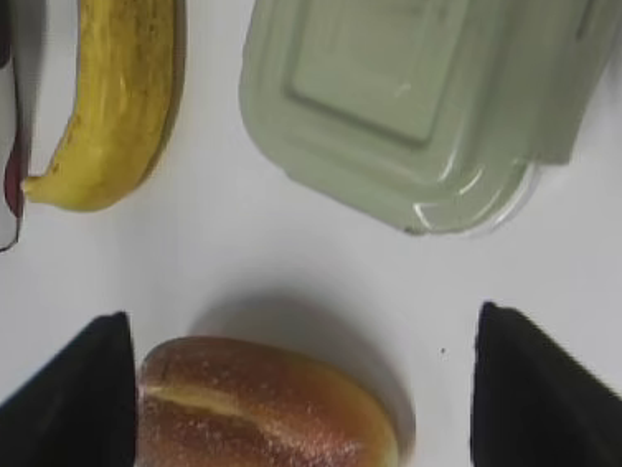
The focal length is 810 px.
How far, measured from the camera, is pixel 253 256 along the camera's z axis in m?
0.344

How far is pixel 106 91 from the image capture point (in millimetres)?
334

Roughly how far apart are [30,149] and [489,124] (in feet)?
0.980

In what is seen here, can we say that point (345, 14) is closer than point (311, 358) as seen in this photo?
Yes

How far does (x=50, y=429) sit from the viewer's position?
87mm

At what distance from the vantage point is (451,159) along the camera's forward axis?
215mm

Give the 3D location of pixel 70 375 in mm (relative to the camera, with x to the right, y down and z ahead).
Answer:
(-29, 17, 97)

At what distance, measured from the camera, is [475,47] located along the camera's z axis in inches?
8.14

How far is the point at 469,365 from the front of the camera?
0.287m

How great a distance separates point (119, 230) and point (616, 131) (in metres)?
0.241

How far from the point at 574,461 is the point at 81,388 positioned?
5.4 cm

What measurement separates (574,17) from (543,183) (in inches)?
2.97

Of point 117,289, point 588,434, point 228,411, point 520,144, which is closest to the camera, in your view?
point 588,434

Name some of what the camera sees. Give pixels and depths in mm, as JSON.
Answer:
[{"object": "bread", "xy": [266, 434], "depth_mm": 280}, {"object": "lunch box", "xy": [438, 17], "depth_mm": 213}, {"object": "banana", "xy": [124, 17], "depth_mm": 330}]

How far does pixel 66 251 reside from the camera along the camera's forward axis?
42.4 cm

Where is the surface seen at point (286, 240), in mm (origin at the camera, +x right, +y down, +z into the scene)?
(-10, 3, 332)

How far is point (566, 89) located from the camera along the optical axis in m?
0.208

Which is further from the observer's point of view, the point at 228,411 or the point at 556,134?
the point at 228,411
